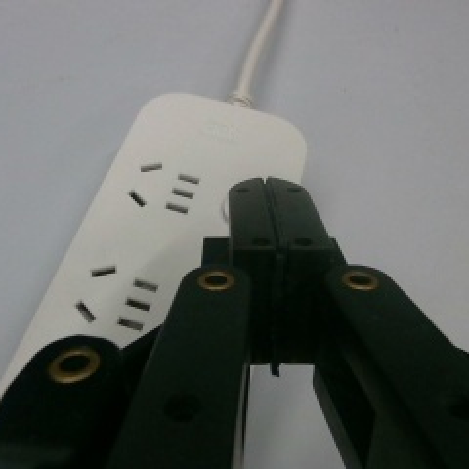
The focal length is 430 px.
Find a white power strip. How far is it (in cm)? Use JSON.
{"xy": [204, 143], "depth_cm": 16.5}
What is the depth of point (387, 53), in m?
0.24
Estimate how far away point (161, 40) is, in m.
0.24
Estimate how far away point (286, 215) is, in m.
0.09
